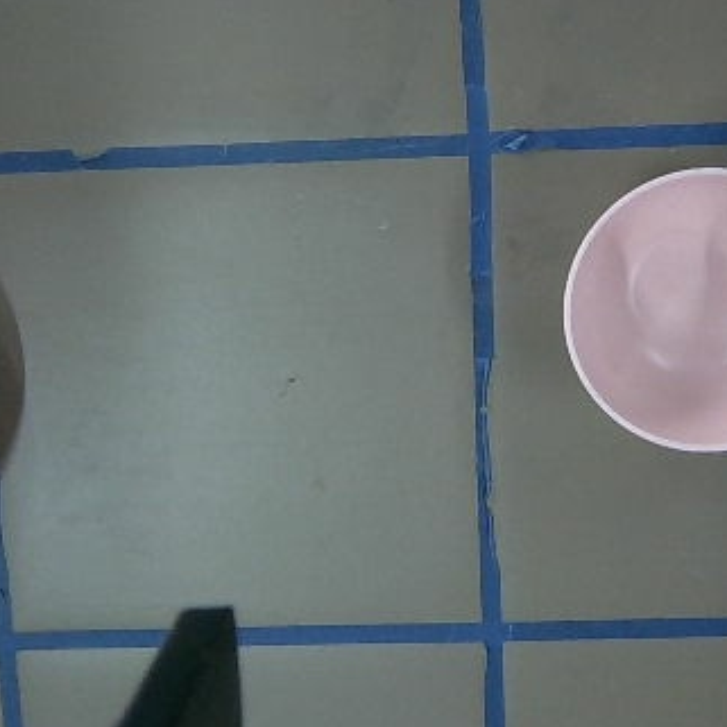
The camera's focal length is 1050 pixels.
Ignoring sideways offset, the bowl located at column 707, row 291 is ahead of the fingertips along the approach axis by 32.6cm.
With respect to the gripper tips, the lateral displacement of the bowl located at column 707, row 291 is 9.3cm to the right.
